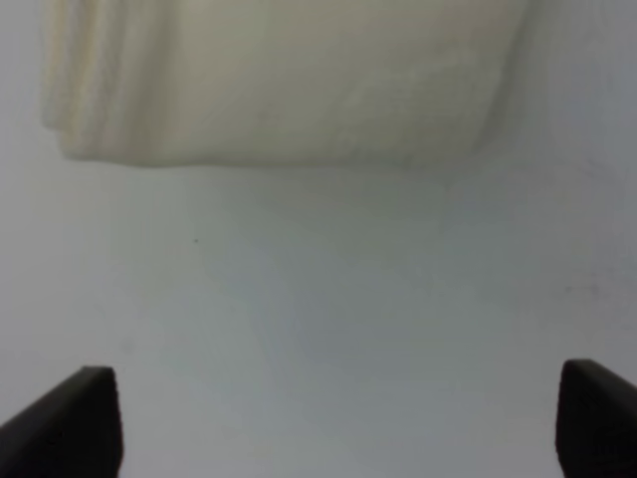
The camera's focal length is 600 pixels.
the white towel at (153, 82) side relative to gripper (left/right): left
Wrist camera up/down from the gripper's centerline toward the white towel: up
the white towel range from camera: 12cm
